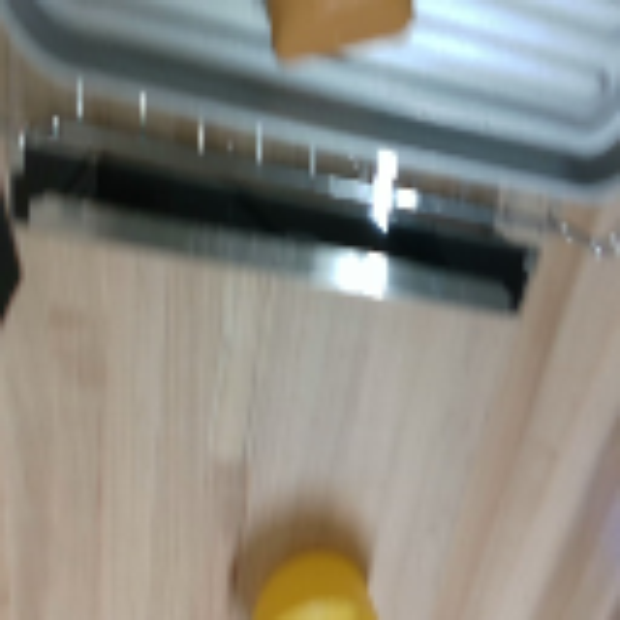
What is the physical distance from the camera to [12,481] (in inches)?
15.56

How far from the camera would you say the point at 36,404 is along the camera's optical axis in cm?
37.1

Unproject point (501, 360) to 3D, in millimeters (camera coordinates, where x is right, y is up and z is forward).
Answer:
(127, -26, 399)

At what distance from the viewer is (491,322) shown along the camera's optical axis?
0.39 metres

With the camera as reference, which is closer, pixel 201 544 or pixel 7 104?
pixel 7 104

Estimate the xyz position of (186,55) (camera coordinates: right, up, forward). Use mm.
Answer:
(-59, 90, 287)

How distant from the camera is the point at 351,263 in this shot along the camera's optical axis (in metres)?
0.34

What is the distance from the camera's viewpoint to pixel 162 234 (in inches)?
12.47

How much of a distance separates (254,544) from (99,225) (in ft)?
0.74

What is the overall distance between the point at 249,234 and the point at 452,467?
0.21 metres

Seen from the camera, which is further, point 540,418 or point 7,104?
point 540,418

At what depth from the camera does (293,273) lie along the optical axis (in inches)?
13.21

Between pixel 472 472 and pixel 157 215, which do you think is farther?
pixel 472 472

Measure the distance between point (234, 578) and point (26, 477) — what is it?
0.16 m

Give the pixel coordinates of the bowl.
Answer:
[312, 588]

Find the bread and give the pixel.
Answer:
(336, 21)

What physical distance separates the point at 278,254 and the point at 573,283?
0.19 meters

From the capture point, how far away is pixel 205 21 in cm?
28.2

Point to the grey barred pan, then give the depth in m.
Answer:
(496,104), 0.322 m

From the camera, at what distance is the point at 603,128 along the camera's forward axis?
1.080 feet
